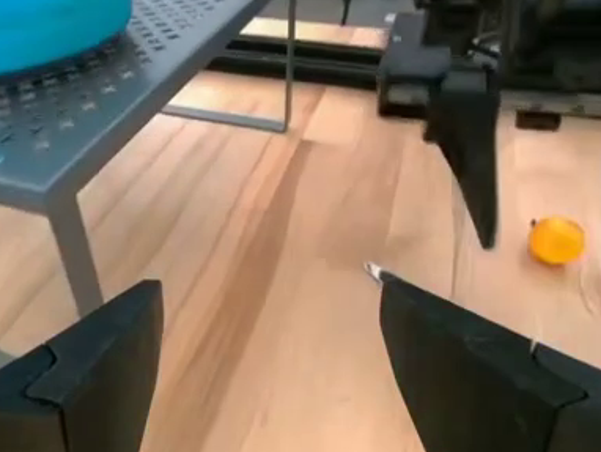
To line up with the small orange fruit at column 557, row 240, the gripper must shift right.
The camera depth at the small orange fruit at column 557, row 240 is 0.330 meters.
